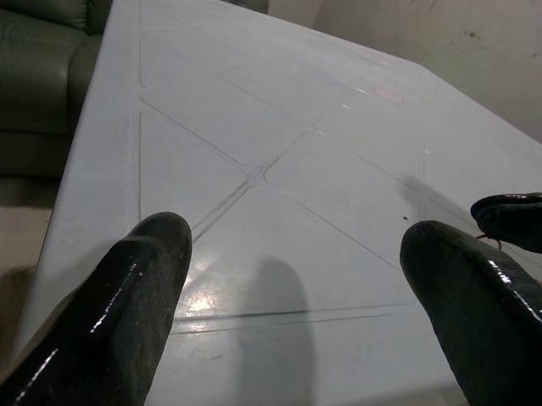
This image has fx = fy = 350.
The distance from the camera to the spot at pixel (373, 85) comes out to fifty-three centimetres.
The estimated depth of the spot at pixel (493, 227) from the camera is twenty-one centimetres.
The spot at pixel (201, 376) is at a depth of eleven centimetres.
From where the picture was taken, the spot at pixel (451, 232) is about nine centimetres away.
Seen from the camera, the spot at pixel (36, 85) lies at a depth of eighty-one centimetres.
In camera coordinates, the spot at pixel (164, 251) has a depth of eight centimetres.
The estimated depth of the spot at pixel (448, 247) from the camera is eight centimetres.
